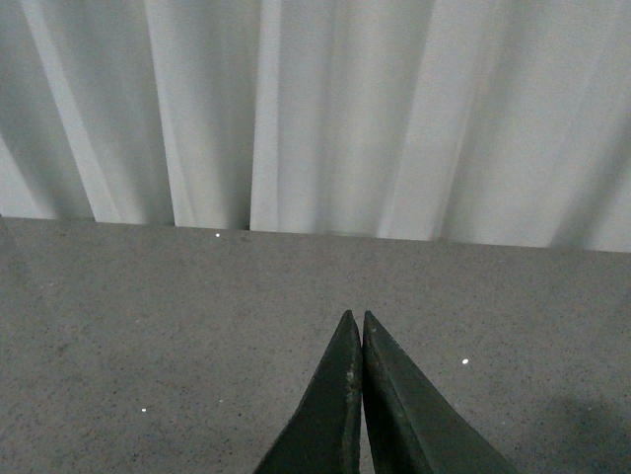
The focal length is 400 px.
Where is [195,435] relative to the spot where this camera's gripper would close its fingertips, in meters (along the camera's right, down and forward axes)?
(-0.116, 0.151, 0.248)

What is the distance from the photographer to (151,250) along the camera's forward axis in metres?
0.594

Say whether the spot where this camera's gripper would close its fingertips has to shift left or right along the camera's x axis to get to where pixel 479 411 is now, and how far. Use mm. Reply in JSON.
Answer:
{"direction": "right", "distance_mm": 151}

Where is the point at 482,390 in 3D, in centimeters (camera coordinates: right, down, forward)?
(17.1, 15.1, 39.9)

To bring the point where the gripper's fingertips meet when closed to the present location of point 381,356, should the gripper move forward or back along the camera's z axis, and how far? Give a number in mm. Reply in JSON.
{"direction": "back", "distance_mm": 22}

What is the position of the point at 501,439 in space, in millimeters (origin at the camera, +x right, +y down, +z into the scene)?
(170, 179, 355)

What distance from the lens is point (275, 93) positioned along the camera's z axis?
1.635 feet

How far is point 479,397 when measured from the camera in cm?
39.2

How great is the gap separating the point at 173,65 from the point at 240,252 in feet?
0.873

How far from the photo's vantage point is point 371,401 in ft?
0.271

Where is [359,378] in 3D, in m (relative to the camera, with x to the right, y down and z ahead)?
(0.009, 0.028, 0.082)

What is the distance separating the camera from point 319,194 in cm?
60.6

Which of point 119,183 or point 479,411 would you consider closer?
point 479,411

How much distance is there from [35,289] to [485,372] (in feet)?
1.845

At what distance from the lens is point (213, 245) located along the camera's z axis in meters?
0.610

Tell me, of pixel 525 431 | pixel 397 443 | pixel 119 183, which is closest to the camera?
pixel 397 443

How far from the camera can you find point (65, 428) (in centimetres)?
35.1

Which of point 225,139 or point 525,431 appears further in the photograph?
point 225,139

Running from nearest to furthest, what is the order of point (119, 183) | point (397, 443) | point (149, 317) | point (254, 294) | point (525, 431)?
point (397, 443), point (525, 431), point (149, 317), point (254, 294), point (119, 183)

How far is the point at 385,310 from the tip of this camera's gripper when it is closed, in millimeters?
406

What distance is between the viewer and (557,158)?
1.744ft

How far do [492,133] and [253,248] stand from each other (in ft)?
1.236

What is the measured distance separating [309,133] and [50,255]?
418mm

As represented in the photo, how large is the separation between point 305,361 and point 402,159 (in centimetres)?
30.8

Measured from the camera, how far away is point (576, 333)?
1.542 feet

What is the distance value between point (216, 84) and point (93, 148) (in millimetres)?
199

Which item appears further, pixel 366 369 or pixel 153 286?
pixel 153 286
